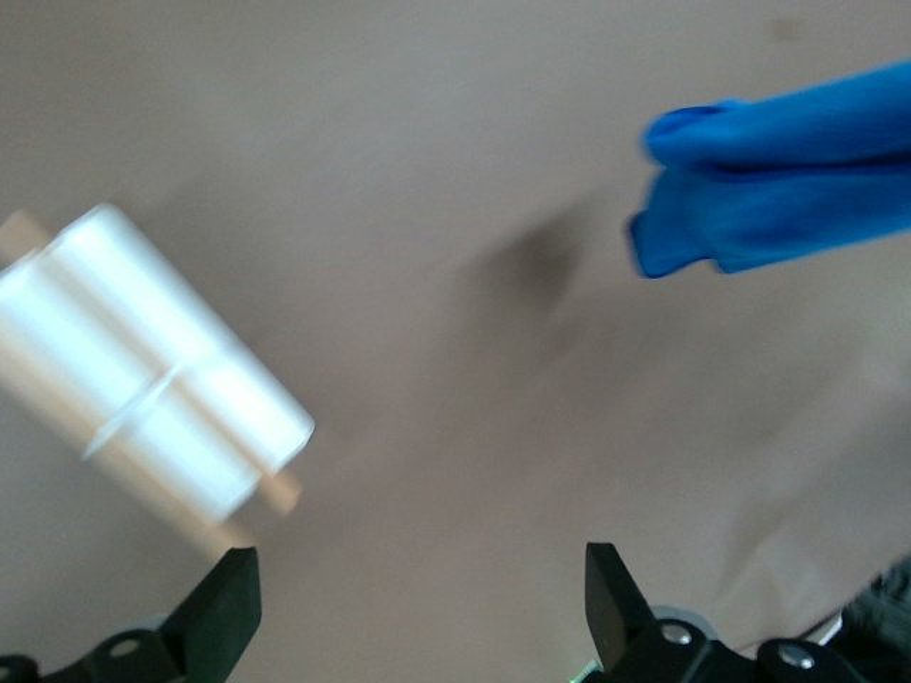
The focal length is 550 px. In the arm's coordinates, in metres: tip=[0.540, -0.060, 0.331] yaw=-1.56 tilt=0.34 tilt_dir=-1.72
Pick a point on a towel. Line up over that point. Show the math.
Towel: pixel (799, 174)
Where the gripper would land: (322, 371)
Offset right in the image ≈ 0.252 m
Offset up in the image ≈ 0.135 m
Image right, in the arm's axes = (cos(yaw), sin(yaw)) = (cos(-1.56), sin(-1.56)) = (0.011, -1.000)
Image up, in the arm's axes = (-sin(yaw), cos(yaw)) = (1.000, 0.011)
Move = offset right × image right + offset up × image up = 0.252 × (0.011, -1.000) + 0.135 × (1.000, 0.011) = (0.138, -0.251) m
New position = tip + move = (0.540, -0.060) + (0.138, -0.251) = (0.678, -0.311) m
Length of the move = √(0.138² + (-0.251)²) = 0.286 m
Lined up before moving (within 0.02 m)? 0.286 ≥ 0.02, so no
